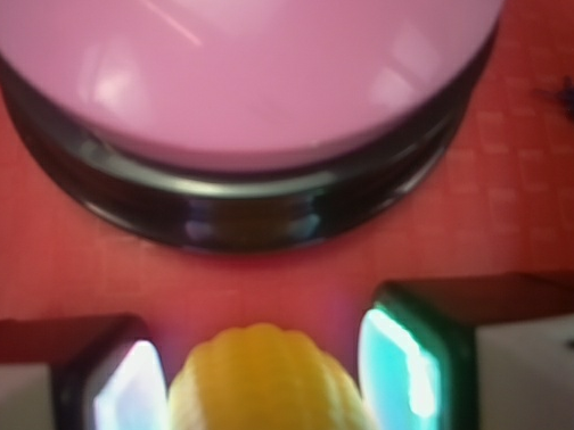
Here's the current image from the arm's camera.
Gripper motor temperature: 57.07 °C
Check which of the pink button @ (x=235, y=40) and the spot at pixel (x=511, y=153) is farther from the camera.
spot at pixel (x=511, y=153)

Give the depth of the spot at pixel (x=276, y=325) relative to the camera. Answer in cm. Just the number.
6.7

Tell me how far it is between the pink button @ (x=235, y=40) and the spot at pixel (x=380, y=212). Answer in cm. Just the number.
4.0

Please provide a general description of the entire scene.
A close-up view shows a smooth, glossy pink dome set in a shiny black ring, resting on a red textured surface. At the bottom edge, a blurry yellow object with a ridged outline appears between two dark gripper fingers. A bright teal glow is visible on the inner side of the right finger, and a small dark object lies near the right edge.

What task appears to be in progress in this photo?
The gripper appears to be bringing a yellow object close to a pink dome in a black ring, possibly to press it.

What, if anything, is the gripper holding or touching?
The gripper appears to be holding a yellow object with a ridged outline between its fingers.

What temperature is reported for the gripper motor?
57.07 °C

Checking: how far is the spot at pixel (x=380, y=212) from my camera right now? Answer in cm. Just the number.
6.8

